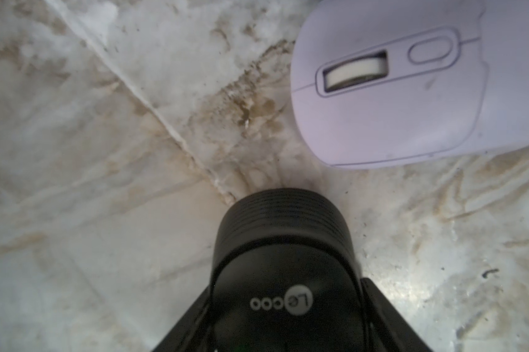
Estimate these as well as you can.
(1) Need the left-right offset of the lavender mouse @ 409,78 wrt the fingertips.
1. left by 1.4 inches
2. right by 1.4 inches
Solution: 2
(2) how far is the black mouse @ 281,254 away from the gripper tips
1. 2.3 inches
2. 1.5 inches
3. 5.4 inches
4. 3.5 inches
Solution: 2
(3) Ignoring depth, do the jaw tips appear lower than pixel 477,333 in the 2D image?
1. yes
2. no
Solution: 2
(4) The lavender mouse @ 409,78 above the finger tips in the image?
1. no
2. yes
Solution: 2
